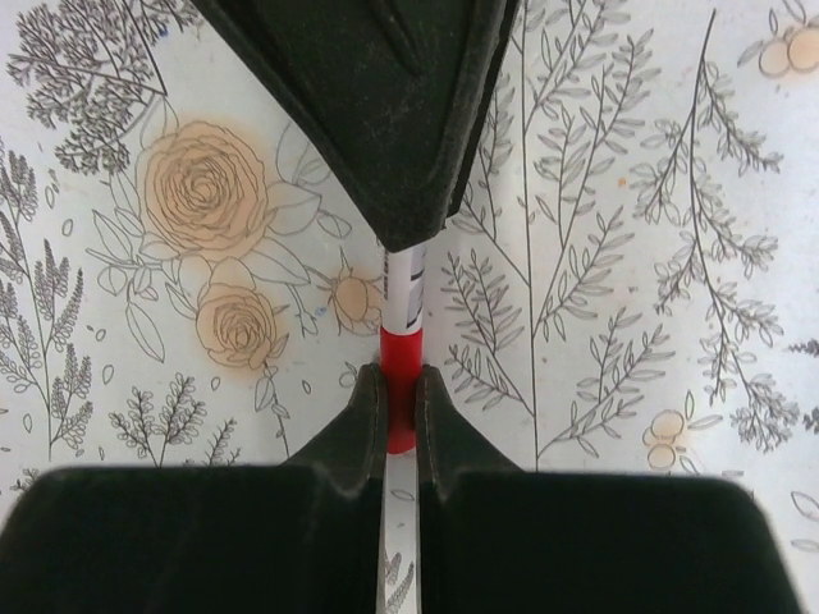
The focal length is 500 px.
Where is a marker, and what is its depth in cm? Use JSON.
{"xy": [402, 307], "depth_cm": 11.9}
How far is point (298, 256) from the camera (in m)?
0.148
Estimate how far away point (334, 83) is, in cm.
8.7
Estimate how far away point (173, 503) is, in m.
0.033
